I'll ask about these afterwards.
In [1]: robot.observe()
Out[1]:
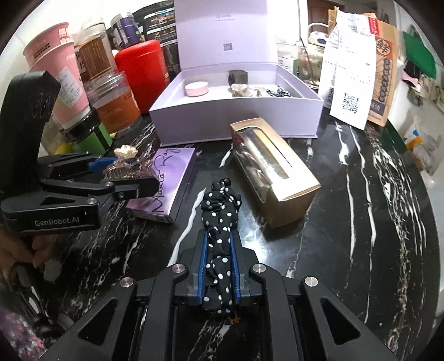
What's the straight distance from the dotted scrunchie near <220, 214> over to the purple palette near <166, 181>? 0.073 m
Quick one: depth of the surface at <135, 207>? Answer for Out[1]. 0.148 m
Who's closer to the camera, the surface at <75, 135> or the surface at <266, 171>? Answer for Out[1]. the surface at <266, 171>
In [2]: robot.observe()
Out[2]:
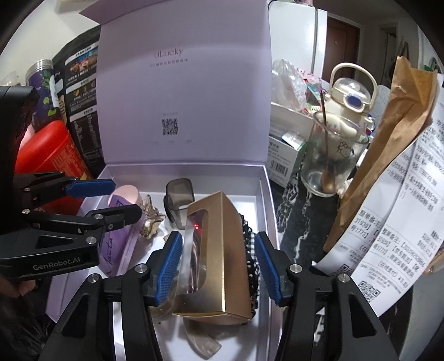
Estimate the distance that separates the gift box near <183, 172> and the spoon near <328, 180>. 0.206 m
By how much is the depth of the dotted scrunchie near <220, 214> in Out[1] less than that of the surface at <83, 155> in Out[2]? 0.093 m
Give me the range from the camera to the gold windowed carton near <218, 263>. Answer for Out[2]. 0.101 m
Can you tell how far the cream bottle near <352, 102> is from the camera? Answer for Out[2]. 0.183 m
